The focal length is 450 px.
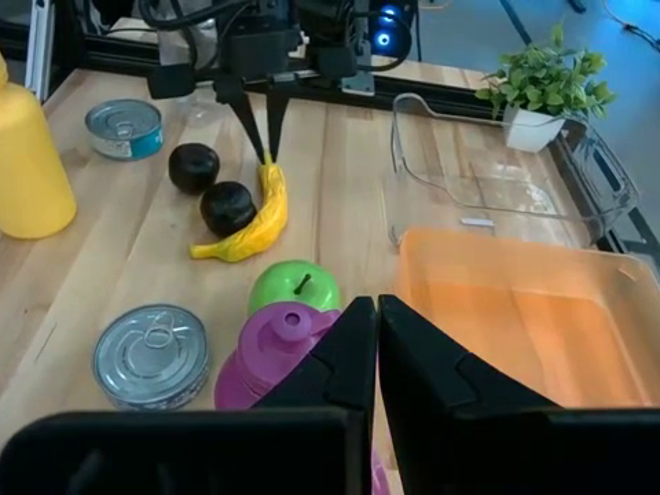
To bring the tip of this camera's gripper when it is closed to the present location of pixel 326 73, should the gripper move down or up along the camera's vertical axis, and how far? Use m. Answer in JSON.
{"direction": "up", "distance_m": 0.179}

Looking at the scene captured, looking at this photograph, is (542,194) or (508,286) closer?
(508,286)

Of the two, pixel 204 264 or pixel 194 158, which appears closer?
pixel 204 264

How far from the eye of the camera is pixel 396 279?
18.59 inches

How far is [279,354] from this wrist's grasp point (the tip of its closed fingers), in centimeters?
9.7

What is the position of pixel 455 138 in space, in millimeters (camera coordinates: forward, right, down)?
(669, 191, -165)

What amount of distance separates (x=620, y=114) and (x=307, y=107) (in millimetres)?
2736

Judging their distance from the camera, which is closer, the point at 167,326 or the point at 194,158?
the point at 167,326

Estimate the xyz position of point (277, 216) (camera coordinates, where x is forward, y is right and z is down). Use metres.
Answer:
(0.470, -0.055, -0.032)

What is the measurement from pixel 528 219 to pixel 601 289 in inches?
5.08

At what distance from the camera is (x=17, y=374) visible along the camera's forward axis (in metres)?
0.36

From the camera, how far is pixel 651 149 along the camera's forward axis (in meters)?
2.41

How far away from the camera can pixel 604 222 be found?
21.17 inches

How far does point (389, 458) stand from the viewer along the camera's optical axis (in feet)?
1.15

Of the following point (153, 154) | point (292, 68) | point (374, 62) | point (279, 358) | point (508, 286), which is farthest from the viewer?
point (374, 62)

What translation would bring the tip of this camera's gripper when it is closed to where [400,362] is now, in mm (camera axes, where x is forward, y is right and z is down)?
(-29, -1, 3)

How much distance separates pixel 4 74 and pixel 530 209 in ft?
1.88

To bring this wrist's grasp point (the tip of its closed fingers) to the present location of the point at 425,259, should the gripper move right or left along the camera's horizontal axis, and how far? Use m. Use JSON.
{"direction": "right", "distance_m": 0.085}

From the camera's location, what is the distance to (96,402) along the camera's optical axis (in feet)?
1.16

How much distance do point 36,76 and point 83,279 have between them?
0.34 metres

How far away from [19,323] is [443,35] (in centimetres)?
334.9

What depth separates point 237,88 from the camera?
40.2 cm

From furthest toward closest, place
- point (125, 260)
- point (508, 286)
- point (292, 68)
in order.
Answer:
point (508, 286) → point (125, 260) → point (292, 68)

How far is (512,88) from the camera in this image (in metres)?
0.60

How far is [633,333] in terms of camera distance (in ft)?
1.46

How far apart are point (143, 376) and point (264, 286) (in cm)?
11.2

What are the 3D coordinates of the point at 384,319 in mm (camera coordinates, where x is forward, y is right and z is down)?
(91, 11, 15)
